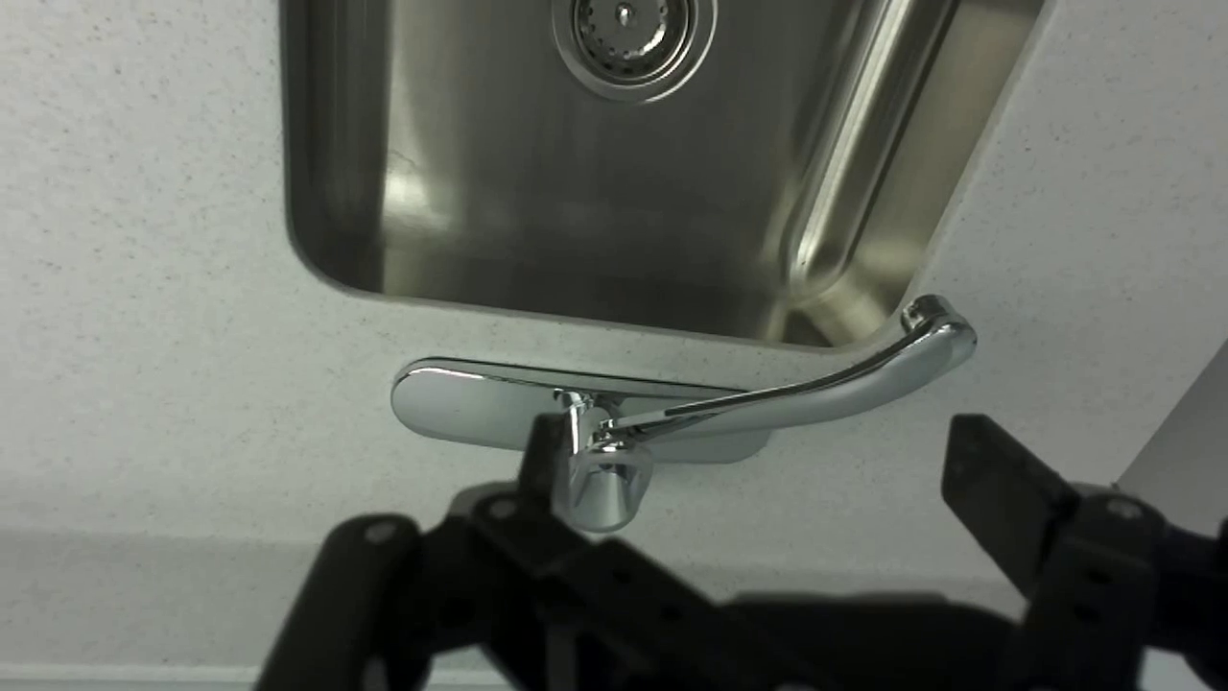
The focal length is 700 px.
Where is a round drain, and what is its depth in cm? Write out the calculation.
Pixel: (633, 44)
Opposite edges: (559, 50), (706, 50)
Size in pixels = 706 − 559 = 147 px
True size ≈ 11.1 cm
Distance = focal length × true size ÷ size in pixels = 700 × 11.1 ÷ 147 = 52.9 cm
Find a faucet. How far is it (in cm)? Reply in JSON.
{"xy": [722, 416], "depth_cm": 35.9}
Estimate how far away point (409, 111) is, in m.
0.510
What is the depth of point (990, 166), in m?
0.420
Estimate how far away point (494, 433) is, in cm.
46.8
